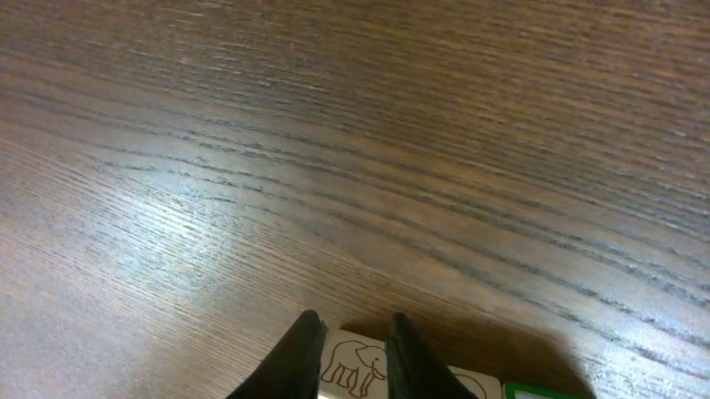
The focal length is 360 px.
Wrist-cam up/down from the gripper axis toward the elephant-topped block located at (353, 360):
down
